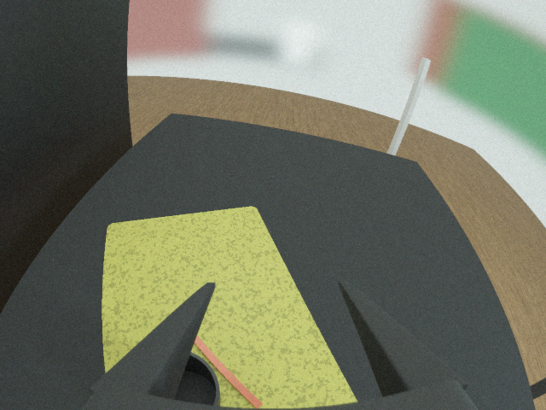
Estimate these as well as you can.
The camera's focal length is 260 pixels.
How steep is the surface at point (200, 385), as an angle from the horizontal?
0°

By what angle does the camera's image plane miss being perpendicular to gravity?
52°

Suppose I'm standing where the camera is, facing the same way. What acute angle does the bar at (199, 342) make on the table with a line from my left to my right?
44°

